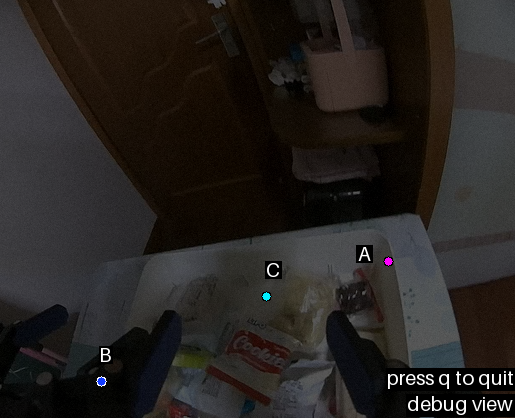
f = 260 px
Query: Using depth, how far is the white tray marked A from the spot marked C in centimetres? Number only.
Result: 17.2
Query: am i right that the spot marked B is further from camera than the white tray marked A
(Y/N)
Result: N.
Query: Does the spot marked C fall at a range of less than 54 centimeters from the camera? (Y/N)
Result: Y.
